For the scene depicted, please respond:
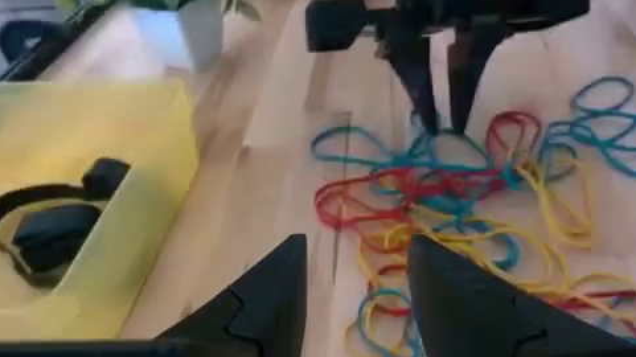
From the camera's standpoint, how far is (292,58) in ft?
1.435

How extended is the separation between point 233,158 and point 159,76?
0.170 m

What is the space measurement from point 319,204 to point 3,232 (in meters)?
0.227

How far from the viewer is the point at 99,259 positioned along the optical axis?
0.219m

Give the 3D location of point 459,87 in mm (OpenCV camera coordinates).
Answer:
(101, -64, 303)

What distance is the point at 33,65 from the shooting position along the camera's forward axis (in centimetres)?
46.9

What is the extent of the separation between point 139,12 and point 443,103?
29.3 cm

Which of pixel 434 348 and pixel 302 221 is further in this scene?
pixel 302 221

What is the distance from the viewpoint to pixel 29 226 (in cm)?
28.2

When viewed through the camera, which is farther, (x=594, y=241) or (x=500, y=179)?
(x=500, y=179)

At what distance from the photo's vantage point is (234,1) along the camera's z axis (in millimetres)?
424

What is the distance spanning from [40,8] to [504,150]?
10.929ft

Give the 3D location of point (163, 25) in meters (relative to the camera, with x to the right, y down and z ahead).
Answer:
(-0.146, -0.145, 0.405)

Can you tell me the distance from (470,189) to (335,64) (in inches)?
7.91

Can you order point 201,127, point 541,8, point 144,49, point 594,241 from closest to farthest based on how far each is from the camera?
point 594,241, point 541,8, point 201,127, point 144,49

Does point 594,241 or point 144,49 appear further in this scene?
point 144,49

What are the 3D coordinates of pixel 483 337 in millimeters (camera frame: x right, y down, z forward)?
(26, 25, 67)

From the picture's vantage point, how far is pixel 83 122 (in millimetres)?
347

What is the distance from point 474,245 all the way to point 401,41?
0.137 meters

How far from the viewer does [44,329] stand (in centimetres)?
19.0

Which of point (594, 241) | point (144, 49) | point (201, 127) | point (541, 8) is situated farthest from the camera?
point (144, 49)

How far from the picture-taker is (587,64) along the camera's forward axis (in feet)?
1.226

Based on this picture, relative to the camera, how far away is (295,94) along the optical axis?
0.392 meters
